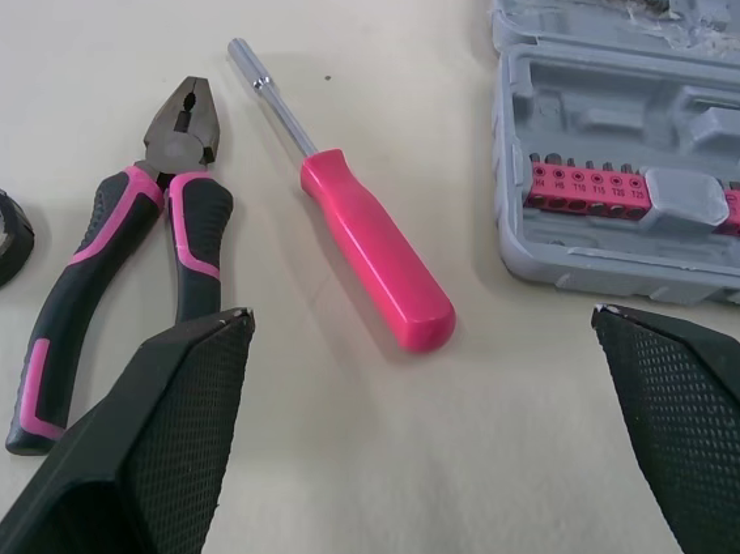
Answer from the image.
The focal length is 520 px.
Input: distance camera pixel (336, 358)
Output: It's about 177mm away.
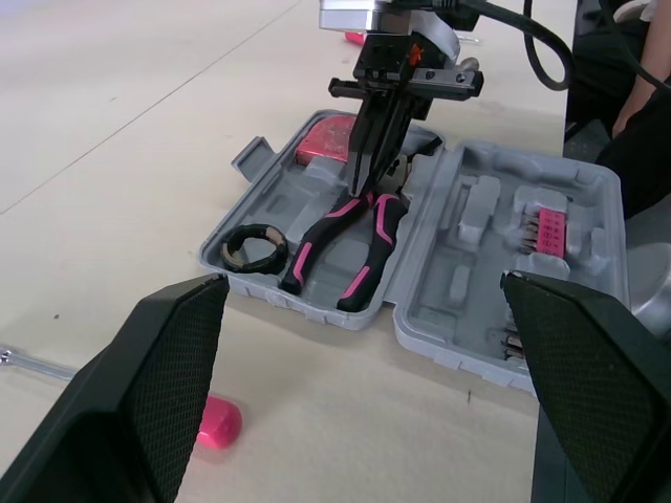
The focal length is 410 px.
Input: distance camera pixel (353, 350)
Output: It's about 233mm away.
